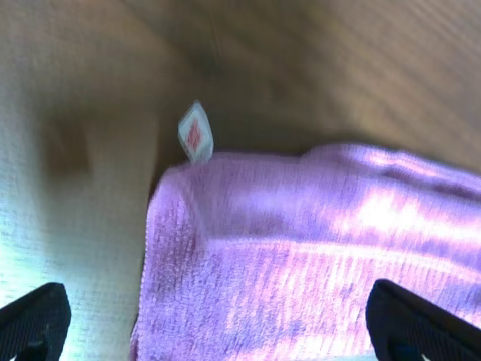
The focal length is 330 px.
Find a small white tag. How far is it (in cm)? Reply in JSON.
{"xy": [194, 130], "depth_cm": 15.1}
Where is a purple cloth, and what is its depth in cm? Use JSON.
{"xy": [280, 231], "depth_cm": 15.9}
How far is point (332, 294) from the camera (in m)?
0.19
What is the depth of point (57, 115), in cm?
12.9
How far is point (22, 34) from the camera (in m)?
0.12
